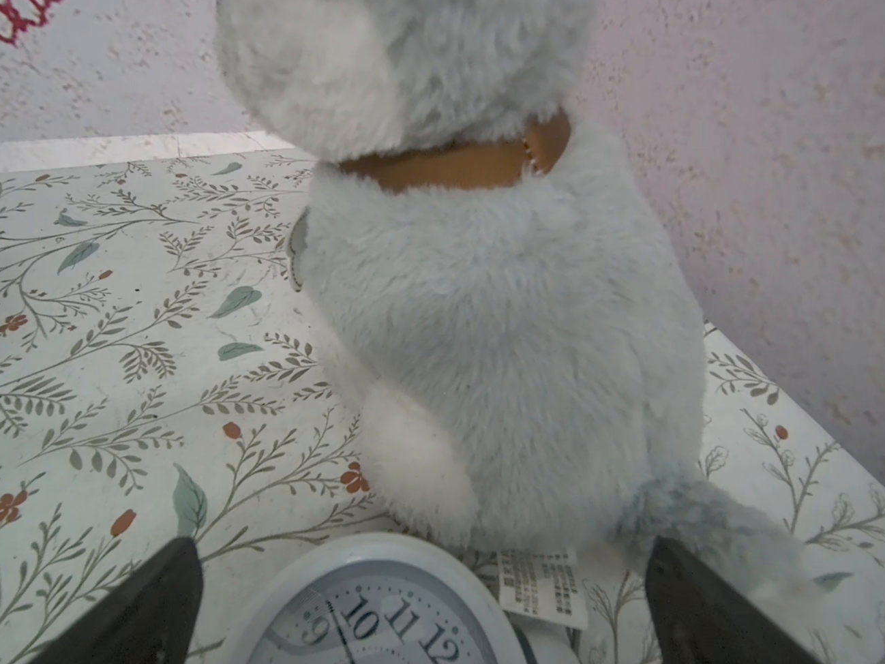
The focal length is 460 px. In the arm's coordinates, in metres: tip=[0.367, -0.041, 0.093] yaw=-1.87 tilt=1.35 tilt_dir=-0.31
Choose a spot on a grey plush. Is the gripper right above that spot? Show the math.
Grey plush: at (483, 330)
Where the gripper would land: (423, 648)
Offset right in the picture: about 0.015 m
Offset up in the picture: about 0.054 m
Picture right, in the arm's axes = (cos(yaw), sin(yaw)) = (cos(-1.87), sin(-1.87)) = (-0.295, -0.956)
Picture up, in the arm's axes = (-sin(yaw), cos(yaw)) = (0.956, -0.295)
Move = offset right * picture right + offset up * picture up = 0.015 * (-0.295, -0.956) + 0.054 * (0.956, -0.295) = (0.047, -0.030) m
New position = tip + move = (0.367, -0.041) + (0.047, -0.030) = (0.414, -0.071) m
Length of the move = sqrt(0.047^2 + (-0.030)^2) = 0.056 m
Lined up (within 0.02 m)? 0.056 >= 0.02, so no
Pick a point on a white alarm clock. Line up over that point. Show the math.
White alarm clock: at (378, 636)
Where the gripper would land: (423, 648)
Offset right in the picture: about -0.012 m
Offset up in the picture: about 0.002 m
Picture right, in the arm's axes = (cos(yaw), sin(yaw)) = (cos(-1.87), sin(-1.87)) = (-0.295, -0.956)
Picture up, in the arm's axes = (-sin(yaw), cos(yaw)) = (0.956, -0.295)
Move = offset right * picture right + offset up * picture up = -0.012 * (-0.295, -0.956) + 0.002 * (0.956, -0.295) = (0.005, 0.011) m
New position = tip + move = (0.367, -0.041) + (0.005, 0.011) = (0.372, -0.030) m
Length of the move = sqrt(0.005^2 + 0.011^2) = 0.012 m
Lined up to begin with (within 0.02 m)? 0.012 < 0.02, so yes
